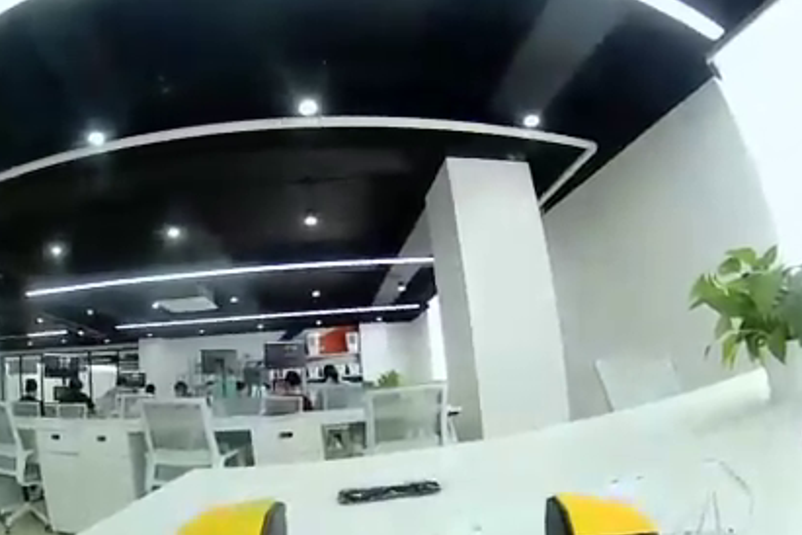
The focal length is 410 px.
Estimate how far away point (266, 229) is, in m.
4.09
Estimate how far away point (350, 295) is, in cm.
541.5
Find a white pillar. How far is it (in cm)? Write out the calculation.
Location: (494, 274)
Endpoints: (443, 301), (553, 287)
Span in pixels = sqrt((553 - 443)**2 + (301 - 287)**2) = 111 px
Actual span ~ 86.8 cm
Depth = focal length * actual span / span in pixels = 410 * 86.8 / 111 = 320.6 cm
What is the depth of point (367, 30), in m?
1.98
